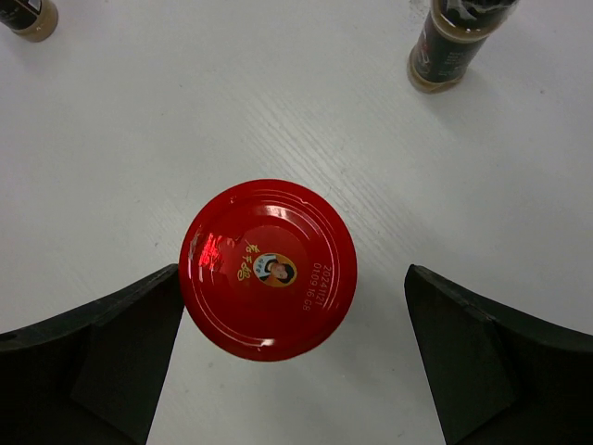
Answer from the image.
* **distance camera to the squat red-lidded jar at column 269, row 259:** 127 mm.
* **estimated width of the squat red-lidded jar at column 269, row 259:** 63 mm.
